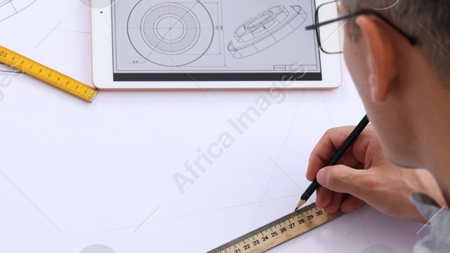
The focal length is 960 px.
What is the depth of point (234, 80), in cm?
88.0
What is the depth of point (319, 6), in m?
0.906
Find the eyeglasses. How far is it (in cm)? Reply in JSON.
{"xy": [338, 25], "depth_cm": 90.0}
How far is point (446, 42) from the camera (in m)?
0.632
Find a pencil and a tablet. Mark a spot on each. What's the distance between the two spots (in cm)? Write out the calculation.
Pencil: pixel (336, 157), depth: about 83.8 cm
Tablet: pixel (209, 14), depth: about 89.9 cm
Offset across the image: about 17.5 cm
Depth offset = 89.9 - 83.8 = 6.1 cm
Straight-line distance = sqrt(offset across the image^2 + depth offset^2) = sqrt(17.5^2 + 6.1^2) = 18.5 cm
